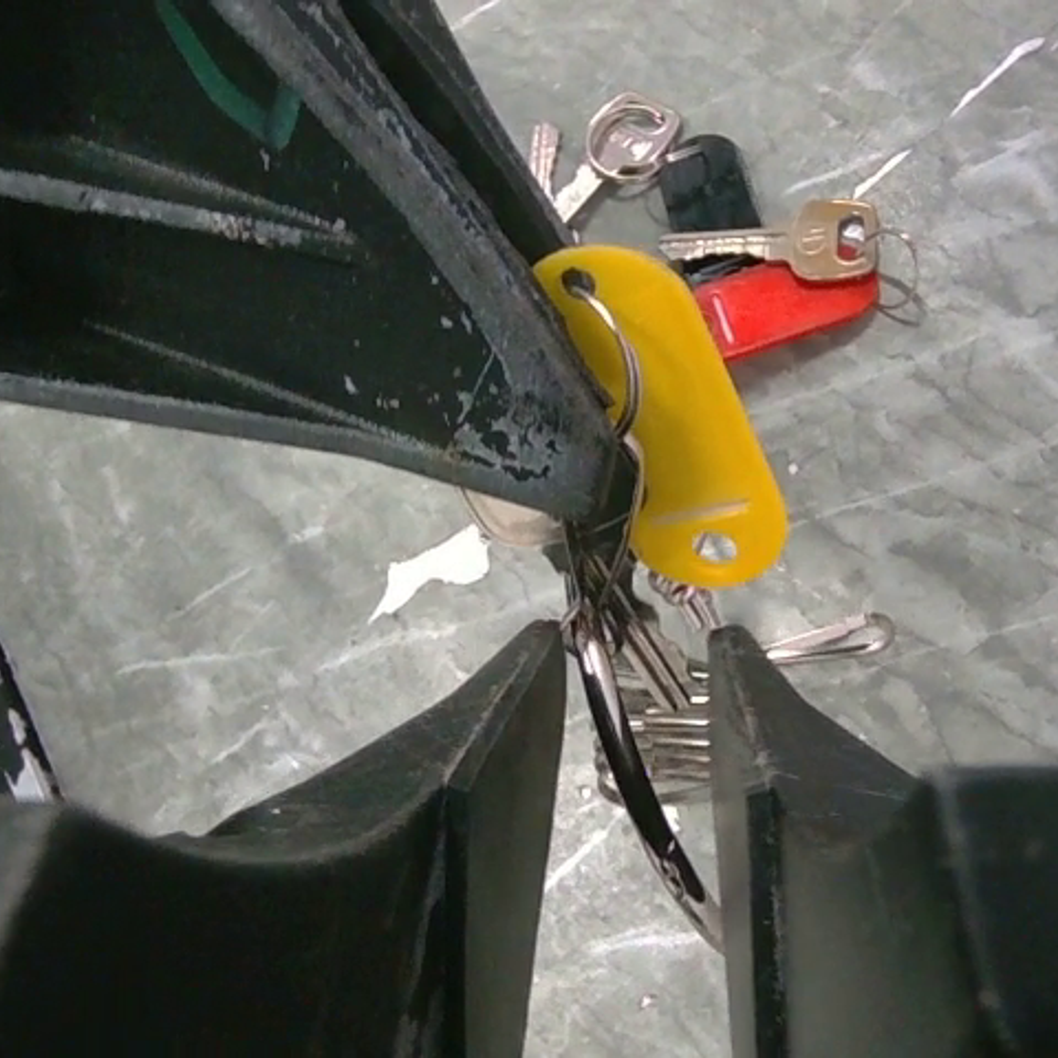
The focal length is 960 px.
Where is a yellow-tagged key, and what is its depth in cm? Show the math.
Location: (713, 516)
Endpoints: (609, 247), (730, 585)
Span in the image = √((730 − 609)² + (585 − 247)²) = 359 px
Actual span ≈ 4.3 cm
Distance from the camera = focal length × actual span / span in the image = 960 × 4.3 / 359 = 11.5 cm
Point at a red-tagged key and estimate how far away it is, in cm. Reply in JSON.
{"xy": [763, 307], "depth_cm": 22.2}
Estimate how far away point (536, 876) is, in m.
0.11
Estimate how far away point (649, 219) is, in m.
0.24
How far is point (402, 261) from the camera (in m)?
0.10
